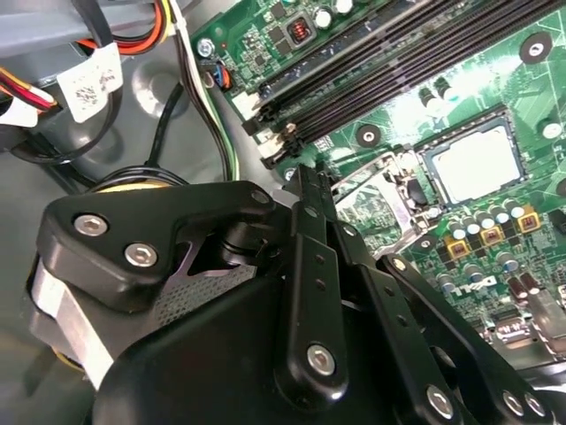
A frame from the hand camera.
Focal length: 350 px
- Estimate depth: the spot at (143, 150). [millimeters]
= 198
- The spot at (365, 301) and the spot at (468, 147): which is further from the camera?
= spot at (468, 147)
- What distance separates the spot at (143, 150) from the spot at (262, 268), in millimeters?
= 124
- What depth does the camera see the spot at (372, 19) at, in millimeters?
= 134
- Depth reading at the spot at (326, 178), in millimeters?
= 164
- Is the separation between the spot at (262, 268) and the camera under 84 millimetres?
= no
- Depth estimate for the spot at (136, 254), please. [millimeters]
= 72
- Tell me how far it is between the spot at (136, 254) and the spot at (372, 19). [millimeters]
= 122
